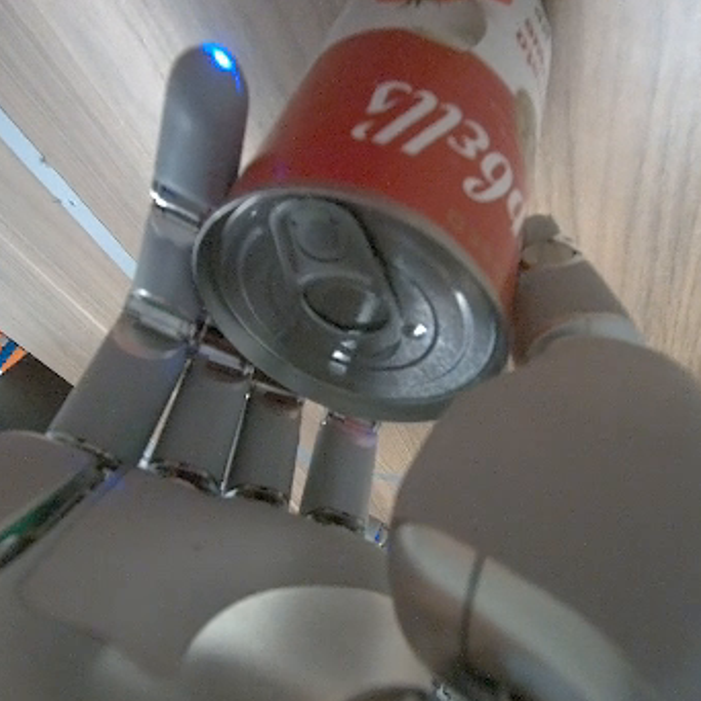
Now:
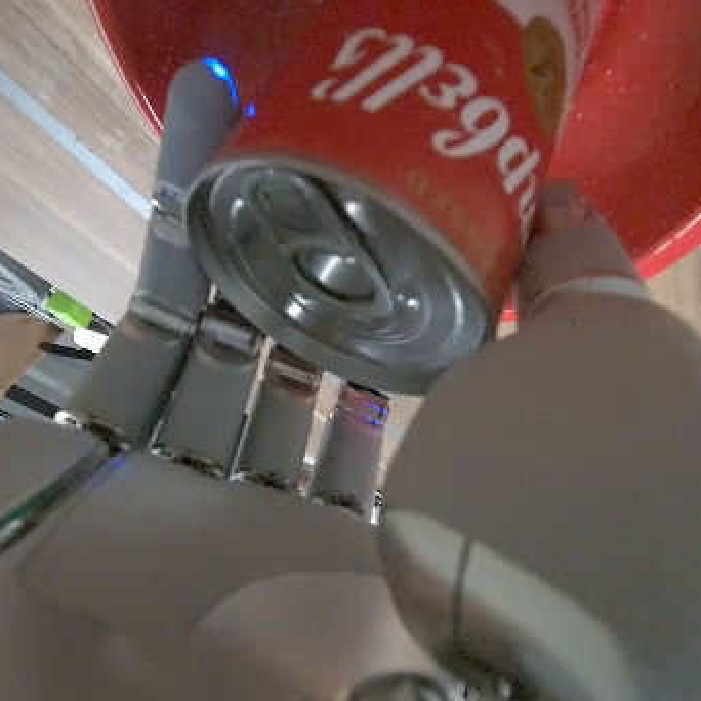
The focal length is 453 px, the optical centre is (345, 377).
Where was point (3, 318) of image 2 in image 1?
out of view
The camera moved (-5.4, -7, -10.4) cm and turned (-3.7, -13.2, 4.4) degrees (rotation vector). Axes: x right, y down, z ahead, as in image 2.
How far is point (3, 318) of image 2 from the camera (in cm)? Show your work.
In image 1: out of view, so can't triangulate
Depth ≈ 136.2 cm
